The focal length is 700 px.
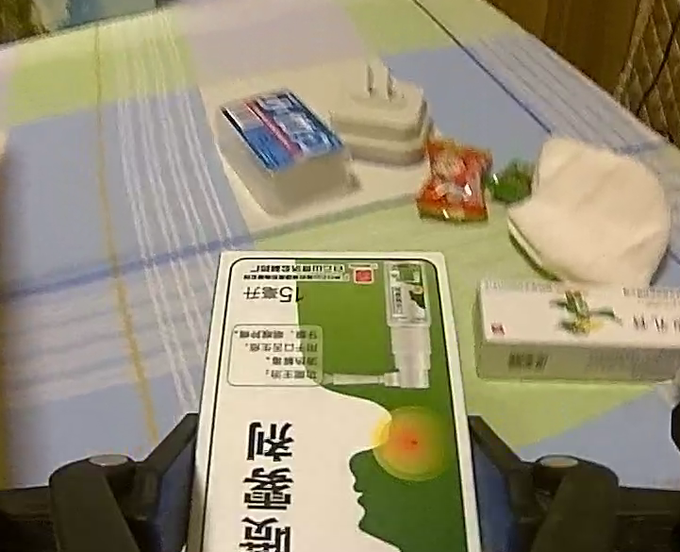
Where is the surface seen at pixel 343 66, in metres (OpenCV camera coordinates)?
(0.003, -0.164, 0.536)

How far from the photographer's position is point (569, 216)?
36.6 cm

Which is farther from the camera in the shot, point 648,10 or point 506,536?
point 648,10

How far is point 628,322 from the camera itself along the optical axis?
1.013 ft

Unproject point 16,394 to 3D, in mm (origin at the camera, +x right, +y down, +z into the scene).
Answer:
(-152, 57, 305)

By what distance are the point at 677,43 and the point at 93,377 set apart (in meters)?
0.891

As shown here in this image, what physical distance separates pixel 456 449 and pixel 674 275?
0.307m

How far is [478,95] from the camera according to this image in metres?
0.507

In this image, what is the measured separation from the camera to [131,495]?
0.322 ft

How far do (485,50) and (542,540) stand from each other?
0.543 meters

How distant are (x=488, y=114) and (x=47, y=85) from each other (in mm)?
342

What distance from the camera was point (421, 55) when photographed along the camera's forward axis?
0.552 m

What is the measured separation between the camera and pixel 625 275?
34.6cm

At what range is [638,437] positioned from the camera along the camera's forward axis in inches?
11.51

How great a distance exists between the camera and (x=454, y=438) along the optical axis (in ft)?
0.393

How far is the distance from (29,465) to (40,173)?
0.222 meters

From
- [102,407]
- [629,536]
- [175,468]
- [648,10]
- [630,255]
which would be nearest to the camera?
[629,536]

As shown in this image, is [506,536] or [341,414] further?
[341,414]

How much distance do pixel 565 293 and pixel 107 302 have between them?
22.8 centimetres

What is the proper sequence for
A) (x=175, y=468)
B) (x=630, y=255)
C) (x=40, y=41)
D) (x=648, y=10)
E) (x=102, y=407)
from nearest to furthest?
(x=175, y=468)
(x=102, y=407)
(x=630, y=255)
(x=40, y=41)
(x=648, y=10)

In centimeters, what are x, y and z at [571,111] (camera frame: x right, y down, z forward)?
(17.3, -12.2, 49.7)

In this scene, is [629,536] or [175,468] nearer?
[629,536]

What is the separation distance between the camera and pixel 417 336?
0.134 m
